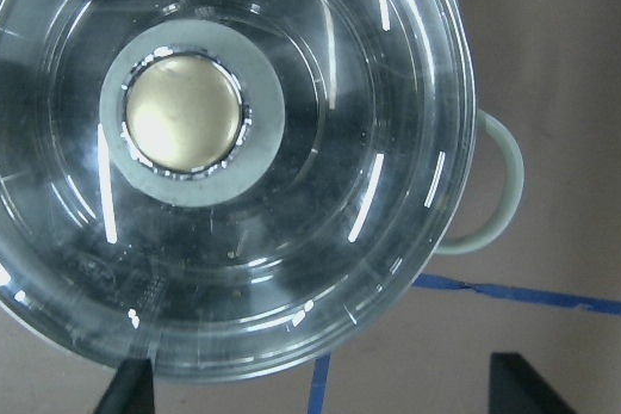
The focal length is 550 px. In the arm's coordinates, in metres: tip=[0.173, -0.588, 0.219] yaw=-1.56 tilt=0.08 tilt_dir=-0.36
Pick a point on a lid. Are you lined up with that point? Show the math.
Lid: pixel (196, 113)
Where the gripper would land: (287, 245)
Error right in the picture ≈ -0.036 m
Error up in the picture ≈ 0.077 m
Picture right, in the arm's axes = (cos(yaw), sin(yaw)) = (cos(-1.56), sin(-1.56)) = (0.011, -1.000)
Picture up, in the arm's axes = (-sin(yaw), cos(yaw)) = (1.000, 0.011)
Move = error right * picture right + error up * picture up = -0.036 * (0.011, -1.000) + 0.077 * (1.000, 0.011) = (0.077, 0.037) m
New position = tip + move = (0.173, -0.588) + (0.077, 0.037) = (0.250, -0.551) m
Distance to move = sqrt(0.077^2 + 0.037^2) = 0.085 m
Lined up (within 0.02 m)? 0.085 >= 0.02, so no
